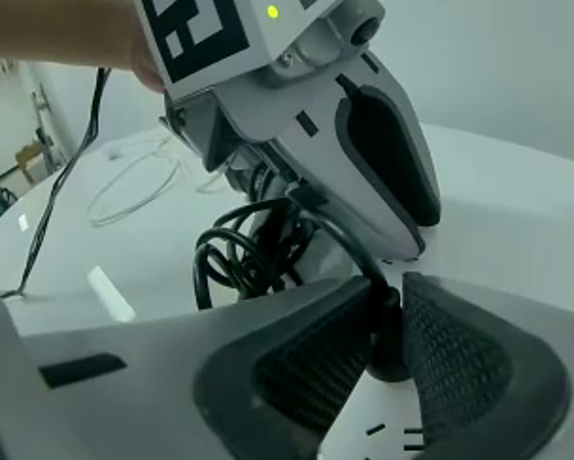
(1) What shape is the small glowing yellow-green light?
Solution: Round
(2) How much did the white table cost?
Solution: The photo can't show what the table cost, so I can't tell.
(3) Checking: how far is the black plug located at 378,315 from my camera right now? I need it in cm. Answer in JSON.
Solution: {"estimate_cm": 11.9}
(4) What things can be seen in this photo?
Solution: Two grippers with dark textured pads, black cables, a thin white cable, a black-and-white square marker, part of a person's arm and a white table are in view.
